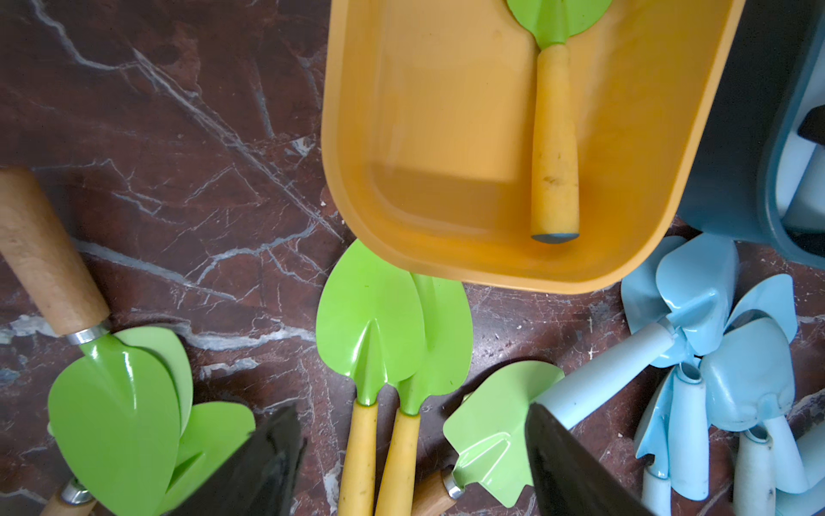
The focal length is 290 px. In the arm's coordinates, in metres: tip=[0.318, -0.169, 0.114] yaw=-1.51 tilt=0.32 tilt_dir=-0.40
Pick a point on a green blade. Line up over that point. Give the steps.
Green blade: at (371, 317)
Spot straight below the gripper: (390, 312)
Error right in the image: about -0.012 m
Error up in the image: about -0.004 m
Image right, in the arm's axes = (cos(yaw), sin(yaw)) = (cos(-1.51), sin(-1.51)) = (0.061, -0.998)
Image up, in the arm's axes = (-sin(yaw), cos(yaw)) = (0.998, 0.061)
Move = error right * image right + error up * image up = -0.012 * (0.061, -0.998) + (-0.004) * (0.998, 0.061) = (-0.005, 0.012) m
Target = tip + move = (0.318, -0.169) + (-0.005, 0.012) = (0.313, -0.157) m
Length of the move = sqrt((-0.005)^2 + 0.012^2) = 0.013 m
Lined up already (within 0.02 m)? 0.013 < 0.02, so yes
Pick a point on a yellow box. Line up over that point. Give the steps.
Yellow box: at (431, 87)
Spot straight below the gripper: (390, 312)
Error right in the image: about 0.028 m
Error up in the image: about 0.128 m
Image right, in the arm's axes = (cos(yaw), sin(yaw)) = (cos(-1.51), sin(-1.51)) = (0.061, -0.998)
Image up, in the arm's axes = (-sin(yaw), cos(yaw)) = (0.998, 0.061)
Move = error right * image right + error up * image up = 0.028 * (0.061, -0.998) + 0.128 * (0.998, 0.061) = (0.129, -0.020) m
Target = tip + move = (0.318, -0.169) + (0.129, -0.020) = (0.447, -0.189) m
Length of the move = sqrt(0.129^2 + (-0.020)^2) = 0.131 m
Lined up already (within 0.02 m)? 0.131 >= 0.02, so no
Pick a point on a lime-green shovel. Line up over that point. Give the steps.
Lime-green shovel: at (554, 20)
Spot straight below the gripper: (390, 312)
Error right in the image: about 0.096 m
Error up in the image: about 0.159 m
Image right, in the arm's axes = (cos(yaw), sin(yaw)) = (cos(-1.51), sin(-1.51)) = (0.061, -0.998)
Image up, in the arm's axes = (-sin(yaw), cos(yaw)) = (0.998, 0.061)
Move = error right * image right + error up * image up = 0.096 * (0.061, -0.998) + 0.159 * (0.998, 0.061) = (0.165, -0.086) m
Target = tip + move = (0.318, -0.169) + (0.165, -0.086) = (0.483, -0.255) m
Length of the move = sqrt(0.165^2 + (-0.086)^2) = 0.186 m
Lined up already (within 0.02 m)? 0.186 >= 0.02, so no
